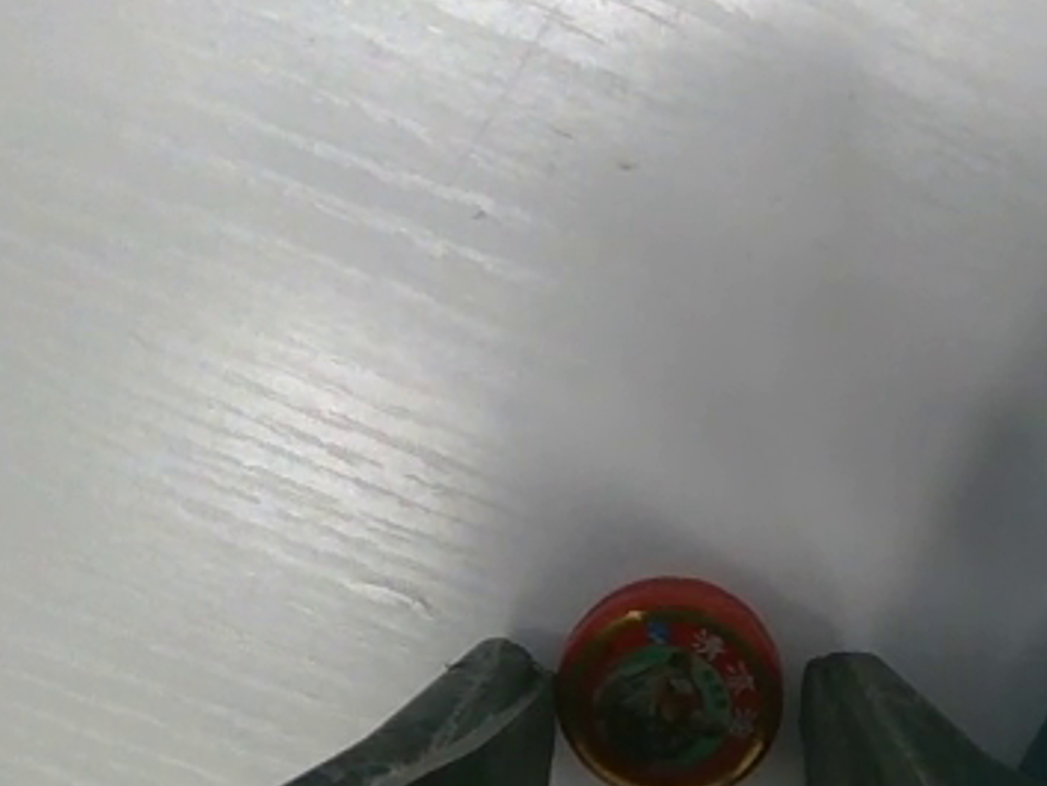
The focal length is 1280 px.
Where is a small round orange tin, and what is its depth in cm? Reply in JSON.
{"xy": [665, 671], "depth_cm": 14.1}
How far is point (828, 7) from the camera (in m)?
0.129
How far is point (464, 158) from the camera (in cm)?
13.4
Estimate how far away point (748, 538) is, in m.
0.144
